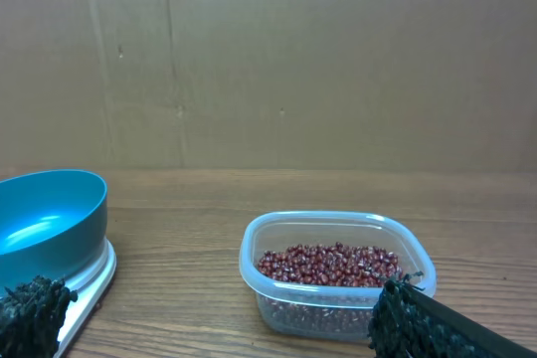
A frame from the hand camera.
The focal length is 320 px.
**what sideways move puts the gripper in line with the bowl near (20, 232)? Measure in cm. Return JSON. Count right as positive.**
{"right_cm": -24.6}

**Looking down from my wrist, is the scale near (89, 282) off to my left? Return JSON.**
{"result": true}

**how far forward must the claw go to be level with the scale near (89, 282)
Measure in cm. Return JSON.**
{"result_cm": 18.3}

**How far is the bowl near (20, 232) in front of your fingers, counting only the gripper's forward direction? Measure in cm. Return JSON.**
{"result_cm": 24.8}

